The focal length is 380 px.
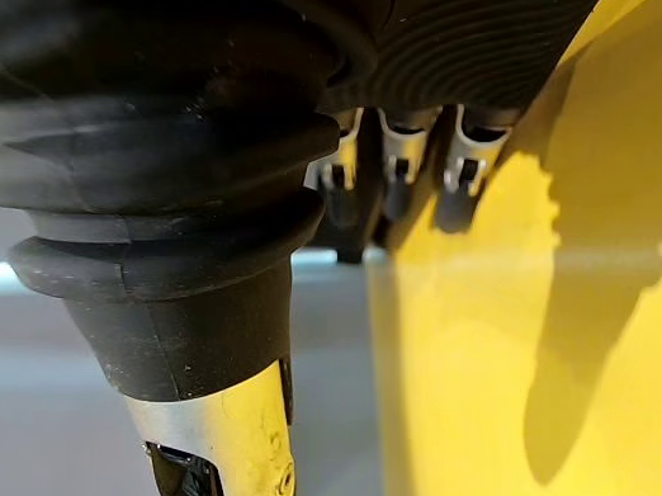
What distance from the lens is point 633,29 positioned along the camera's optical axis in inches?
4.00

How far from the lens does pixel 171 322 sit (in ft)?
0.212

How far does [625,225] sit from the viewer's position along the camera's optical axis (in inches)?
4.07

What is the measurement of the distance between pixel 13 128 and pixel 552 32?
0.322ft

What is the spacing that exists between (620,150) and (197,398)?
0.410 ft

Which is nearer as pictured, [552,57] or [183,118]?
[183,118]

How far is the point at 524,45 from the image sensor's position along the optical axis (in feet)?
0.277

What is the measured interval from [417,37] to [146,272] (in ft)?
0.217

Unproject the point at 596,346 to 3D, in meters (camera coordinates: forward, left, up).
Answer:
(0.114, -0.083, -0.031)

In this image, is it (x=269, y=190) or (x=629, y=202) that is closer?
(x=269, y=190)

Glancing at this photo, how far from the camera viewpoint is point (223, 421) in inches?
3.02

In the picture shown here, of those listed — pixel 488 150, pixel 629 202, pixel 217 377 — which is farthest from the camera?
pixel 488 150

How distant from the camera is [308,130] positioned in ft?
0.209

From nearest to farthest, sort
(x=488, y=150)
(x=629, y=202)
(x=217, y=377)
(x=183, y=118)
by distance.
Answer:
(x=183, y=118), (x=217, y=377), (x=629, y=202), (x=488, y=150)

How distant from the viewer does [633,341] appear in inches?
3.96

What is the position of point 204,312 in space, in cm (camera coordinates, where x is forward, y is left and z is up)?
(6.5, 2.1, -1.1)

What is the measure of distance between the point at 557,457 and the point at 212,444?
12.5cm

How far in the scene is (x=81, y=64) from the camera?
0.144ft

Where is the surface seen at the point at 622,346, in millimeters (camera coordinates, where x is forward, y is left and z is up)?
(104, -83, -28)

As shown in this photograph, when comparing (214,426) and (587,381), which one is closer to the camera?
(214,426)

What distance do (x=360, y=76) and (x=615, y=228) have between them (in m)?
0.087

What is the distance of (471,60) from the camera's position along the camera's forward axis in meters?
0.087

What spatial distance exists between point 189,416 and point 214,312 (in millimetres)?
26
